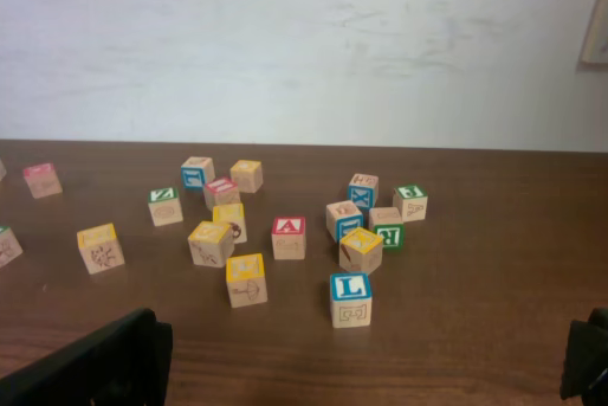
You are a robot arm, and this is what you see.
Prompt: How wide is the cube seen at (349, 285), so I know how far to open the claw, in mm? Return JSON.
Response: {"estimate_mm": 31}

